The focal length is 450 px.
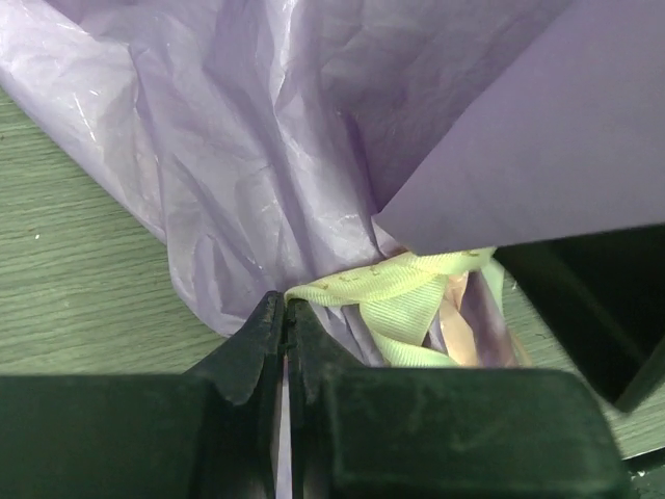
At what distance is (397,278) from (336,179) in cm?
3.8

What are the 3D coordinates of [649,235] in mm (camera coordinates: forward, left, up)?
(111, -74, 3)

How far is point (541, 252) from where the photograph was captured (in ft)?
0.48

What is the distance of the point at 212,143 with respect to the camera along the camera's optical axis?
16.5 centimetres

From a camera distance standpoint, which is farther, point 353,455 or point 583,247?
point 583,247

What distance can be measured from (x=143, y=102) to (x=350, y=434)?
0.17 m

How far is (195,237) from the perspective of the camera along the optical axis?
17.4cm

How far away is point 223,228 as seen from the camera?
0.558ft

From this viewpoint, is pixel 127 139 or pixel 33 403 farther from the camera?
pixel 127 139

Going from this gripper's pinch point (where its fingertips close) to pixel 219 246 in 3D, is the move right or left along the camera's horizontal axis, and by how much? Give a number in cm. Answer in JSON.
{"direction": "left", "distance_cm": 2.8}

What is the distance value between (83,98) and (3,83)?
0.096 ft

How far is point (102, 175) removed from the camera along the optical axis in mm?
171

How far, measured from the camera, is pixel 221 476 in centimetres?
4.4

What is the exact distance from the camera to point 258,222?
16.1 centimetres

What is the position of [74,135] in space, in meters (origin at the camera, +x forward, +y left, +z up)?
(0.166, 0.101, 0.044)

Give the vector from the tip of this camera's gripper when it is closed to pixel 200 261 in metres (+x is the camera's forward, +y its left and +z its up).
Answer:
(0.025, 0.036, 0.014)

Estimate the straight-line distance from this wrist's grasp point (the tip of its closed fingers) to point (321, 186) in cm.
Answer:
4.2

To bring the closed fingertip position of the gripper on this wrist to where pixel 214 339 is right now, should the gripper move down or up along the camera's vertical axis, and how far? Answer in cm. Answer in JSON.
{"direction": "down", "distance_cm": 2.1}

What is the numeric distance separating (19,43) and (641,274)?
0.689 feet

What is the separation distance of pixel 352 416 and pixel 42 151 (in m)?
0.19

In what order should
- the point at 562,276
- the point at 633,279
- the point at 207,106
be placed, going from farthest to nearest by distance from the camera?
the point at 207,106 > the point at 562,276 > the point at 633,279

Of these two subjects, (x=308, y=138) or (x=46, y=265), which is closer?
(x=308, y=138)

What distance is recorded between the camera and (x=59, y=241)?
174 mm

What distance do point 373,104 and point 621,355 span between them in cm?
11.2

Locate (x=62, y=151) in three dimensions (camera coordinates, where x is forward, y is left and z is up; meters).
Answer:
(0.172, 0.110, 0.040)

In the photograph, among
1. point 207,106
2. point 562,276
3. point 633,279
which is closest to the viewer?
point 633,279

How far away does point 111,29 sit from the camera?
0.538 ft
